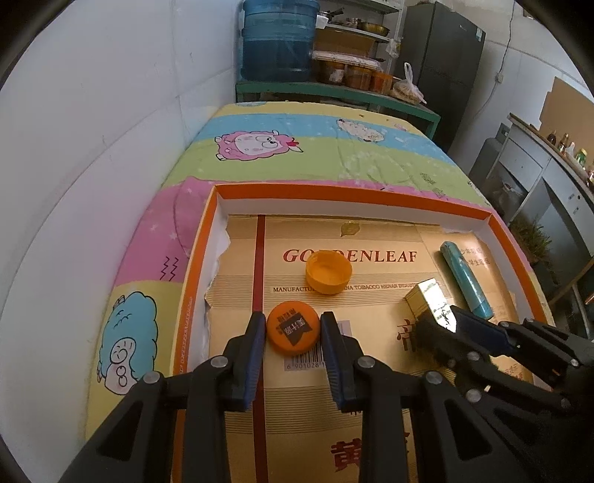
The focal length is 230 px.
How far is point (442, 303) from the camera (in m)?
0.125
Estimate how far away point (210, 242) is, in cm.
15.0
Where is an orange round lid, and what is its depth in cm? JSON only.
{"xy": [291, 324], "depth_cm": 11.7}
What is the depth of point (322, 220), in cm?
19.0
